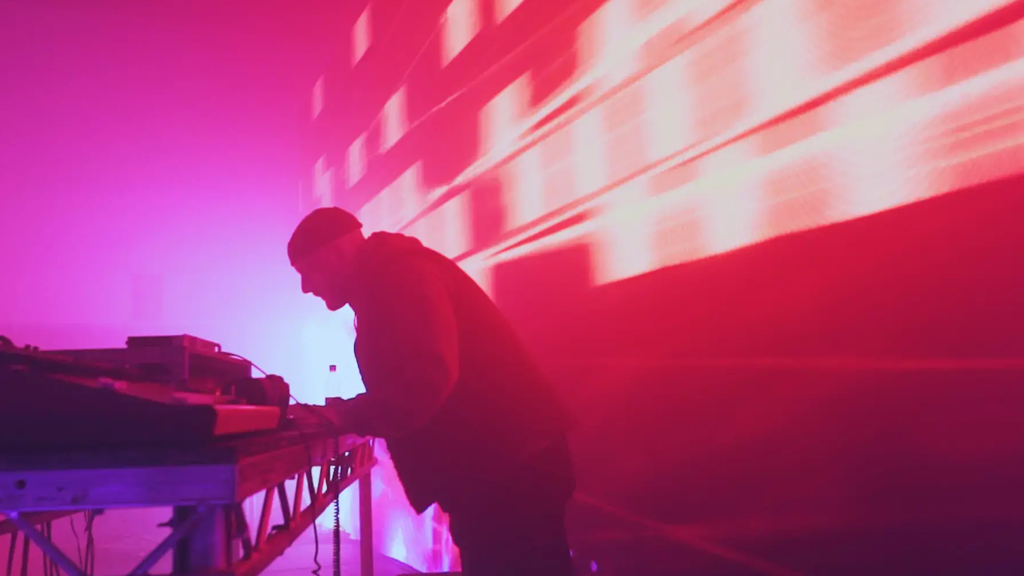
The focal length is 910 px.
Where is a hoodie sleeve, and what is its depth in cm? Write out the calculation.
Pixel: (404, 351)
Endpoints: (389, 436), (420, 259)
Size in the image = sqrt((420 - 389)^2 + (436 - 259)^2) = 180 px
Actual size ≈ 39.0 cm
Depth = focal length * actual size / size in the image = 910 * 39.0 / 180 = 197.2 cm
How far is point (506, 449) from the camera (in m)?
2.129
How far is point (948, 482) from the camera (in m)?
1.873
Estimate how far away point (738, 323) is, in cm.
255.0
